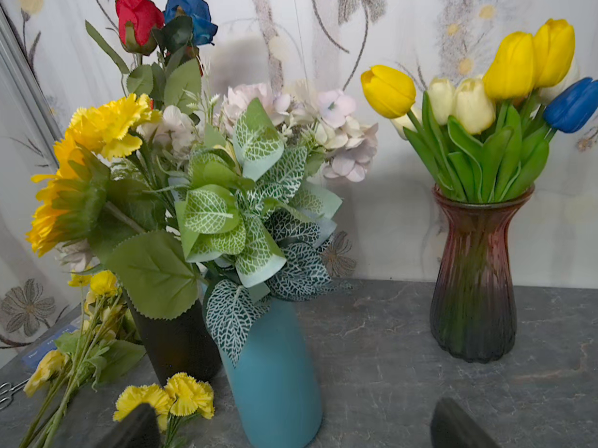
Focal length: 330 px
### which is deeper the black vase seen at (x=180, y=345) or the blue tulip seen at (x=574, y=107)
I think the black vase.

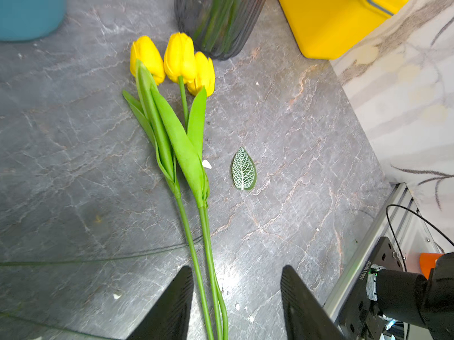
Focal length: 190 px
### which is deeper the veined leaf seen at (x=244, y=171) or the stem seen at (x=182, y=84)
I think the veined leaf.

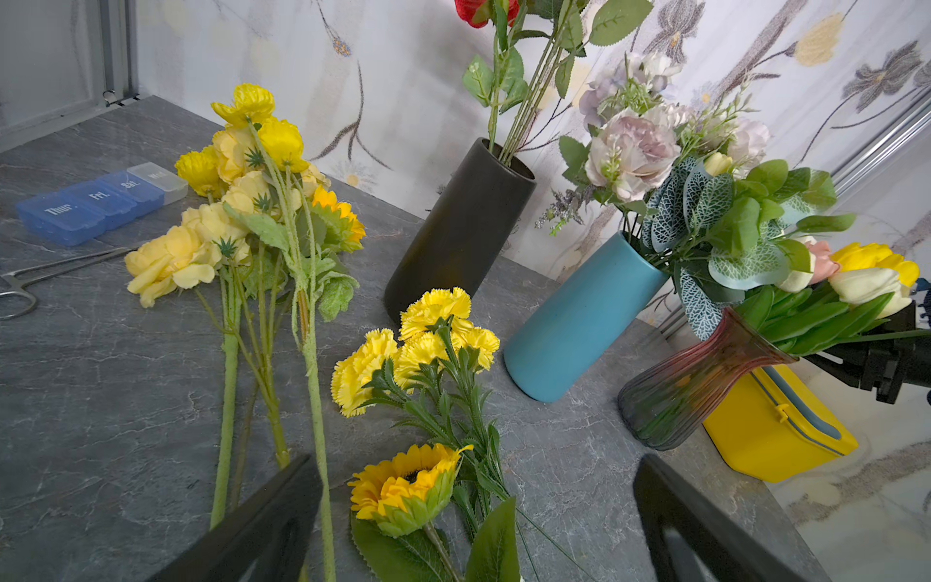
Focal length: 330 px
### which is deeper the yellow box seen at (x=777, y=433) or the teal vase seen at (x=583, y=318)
I think the yellow box.

